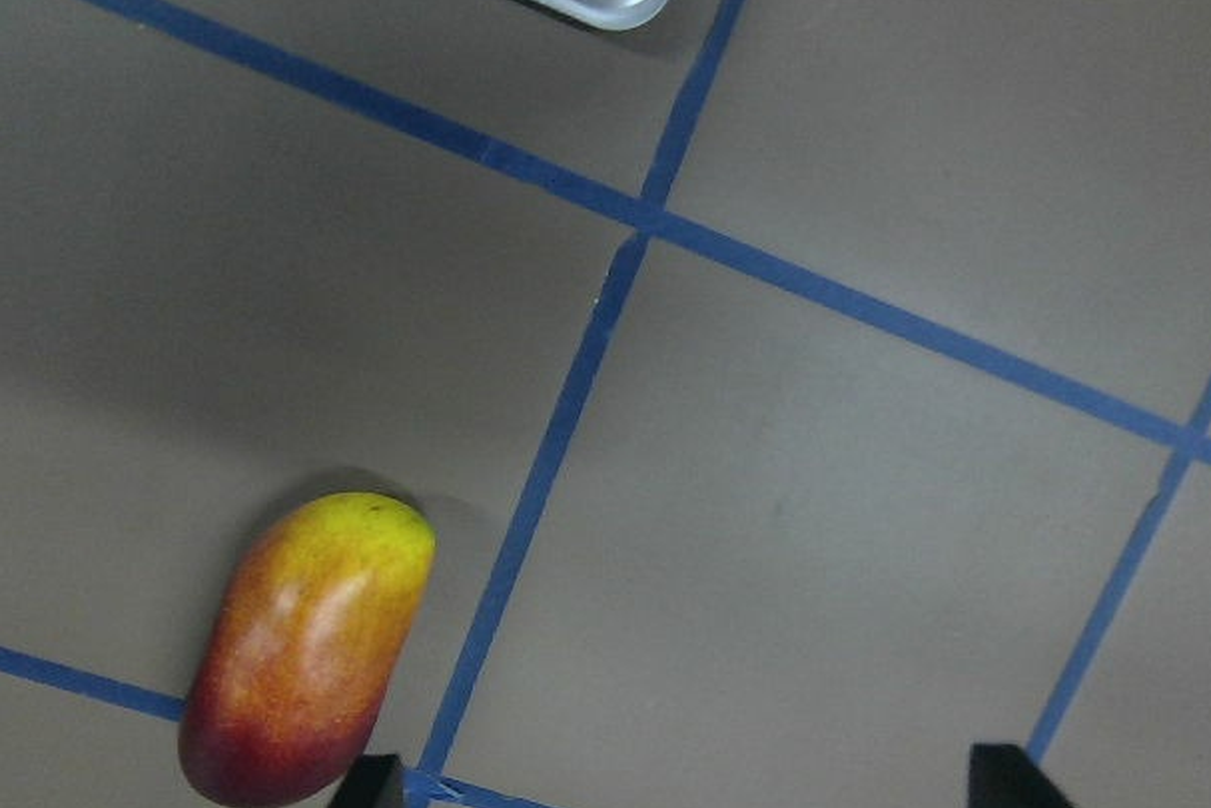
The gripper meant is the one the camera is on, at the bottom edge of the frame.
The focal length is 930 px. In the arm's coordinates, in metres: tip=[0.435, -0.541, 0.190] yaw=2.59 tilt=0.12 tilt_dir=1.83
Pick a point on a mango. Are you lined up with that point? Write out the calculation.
Mango: pixel (310, 649)
Going straight down, the gripper lands at: (599, 493)
Offset right in the image ≈ -0.096 m
Offset up in the image ≈ -0.032 m
Image right, in the arm's axes = (cos(yaw), sin(yaw)) = (cos(2.59), sin(2.59)) = (-0.852, 0.524)
Image up, in the arm's axes = (-sin(yaw), cos(yaw)) = (-0.524, -0.852)
Move = offset right × image right + offset up × image up = -0.096 × (-0.852, 0.524) + (-0.032) × (-0.524, -0.852) = (0.099, -0.023) m
New position = tip + move = (0.435, -0.541) + (0.099, -0.023) = (0.534, -0.564) m
Distance to move = √(0.099² + (-0.023)²) = 0.102 m
Lined up (within 0.02 m)? 0.102 ≥ 0.02, so no
